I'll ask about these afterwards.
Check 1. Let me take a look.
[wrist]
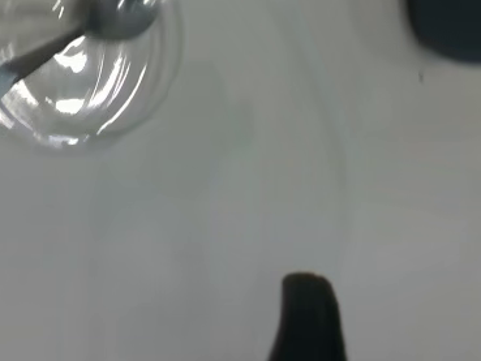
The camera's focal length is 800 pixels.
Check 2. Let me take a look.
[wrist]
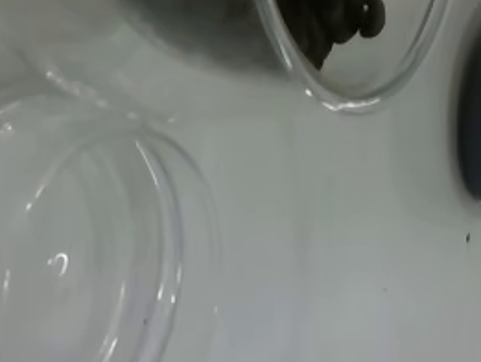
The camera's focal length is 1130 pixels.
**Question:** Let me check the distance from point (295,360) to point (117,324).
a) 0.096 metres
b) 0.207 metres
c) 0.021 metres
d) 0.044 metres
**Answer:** a)

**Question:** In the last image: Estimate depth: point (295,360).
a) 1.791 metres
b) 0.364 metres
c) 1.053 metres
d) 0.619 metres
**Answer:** b)

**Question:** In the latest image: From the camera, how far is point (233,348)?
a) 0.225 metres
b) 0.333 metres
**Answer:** b)

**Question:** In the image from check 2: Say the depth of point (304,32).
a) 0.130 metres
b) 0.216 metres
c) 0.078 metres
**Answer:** b)

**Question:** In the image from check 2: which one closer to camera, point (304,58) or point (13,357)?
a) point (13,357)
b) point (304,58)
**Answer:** b)

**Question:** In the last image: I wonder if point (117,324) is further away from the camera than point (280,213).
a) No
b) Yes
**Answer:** a)

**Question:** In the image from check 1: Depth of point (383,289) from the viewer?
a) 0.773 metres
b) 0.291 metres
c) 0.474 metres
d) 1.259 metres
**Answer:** c)

